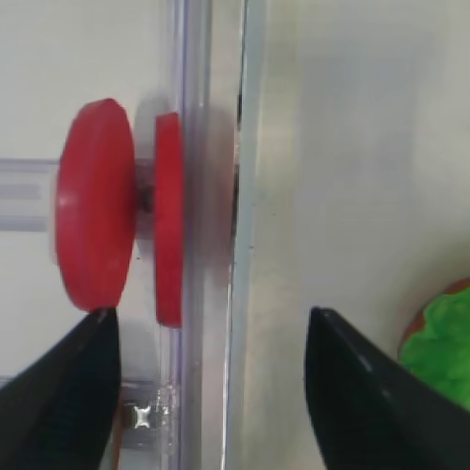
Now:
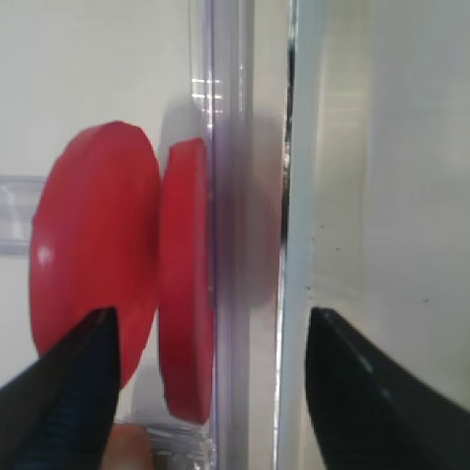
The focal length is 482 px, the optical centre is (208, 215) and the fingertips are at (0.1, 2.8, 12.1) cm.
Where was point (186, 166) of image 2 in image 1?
[170, 134]
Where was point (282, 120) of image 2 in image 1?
[233, 111]
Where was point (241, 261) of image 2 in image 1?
[198, 226]
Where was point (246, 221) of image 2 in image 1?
[203, 193]
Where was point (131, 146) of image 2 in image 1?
[119, 123]
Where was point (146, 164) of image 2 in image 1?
[127, 142]
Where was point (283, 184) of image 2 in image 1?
[235, 160]
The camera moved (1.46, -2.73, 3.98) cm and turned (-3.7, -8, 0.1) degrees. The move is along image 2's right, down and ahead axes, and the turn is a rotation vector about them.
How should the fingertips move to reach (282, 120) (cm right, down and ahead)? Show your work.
In image 1: (233, 111)
Lens distortion: small
With the camera's turn undone = (233, 111) rotated by (3.7, 8, -0.1) degrees = (302, 76)
Parallax in y = 76 - 120 = -44 px
Pixels from centre = 76 - 215 = -139 px
Depth = (focal length * move down - pixels from centre * move ahead) / parallax = (482 * (-2.73) - (-139) * 3.98) / (-44) = (-1315.86 - (-553.22)) / (-44) = -762.64 / (-44) = 17.3 cm
Right of the camera = (x - centre x) * depth / focal length = (282 - 208) * 17.3 / 482 = 2.7 cm
Down from the camera = (y - centre y) * depth / focal length = (120 - 215) * 17.3 / 482 = -3.4 cm
From the fingertips = (right, down, depth) - fingertips = (2.7, -3.4, 17.3) - (0.1, 2.8, 12.1) = (2.6, -6.2, 5.2) cm
Between the fingers? no
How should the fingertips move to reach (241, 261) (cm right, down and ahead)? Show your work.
In image 1: (198, 226)
Lens distortion: small
With the camera's turn undone = (198, 226) rotated by (3.7, 8, -0.1) degrees = (266, 195)
Parallax in y = 195 - 261 = -66 px
Pixels from centre = 195 - 215 = -20 px
Depth = (focal length * move down - pixels from centre * move ahead) / parallax = (482 * (-2.73) - (-20) * 3.98) / (-66) = (-1315.86 - (-79.6)) / (-66) = -1236.26 / (-66) = 18.7 cm
Right of the camera = (x - centre x) * depth / focal length = (241 - 208) * 18.7 / 482 = 1.3 cm
Down from the camera = (y - centre y) * depth / focal length = (261 - 215) * 18.7 / 482 = 1.8 cm
From the fingertips = (right, down, depth) - fingertips = (1.3, 1.8, 18.7) - (0.1, 2.8, 12.1) = (1.2, -1.0, 6.6) cm
Between the fingers? no
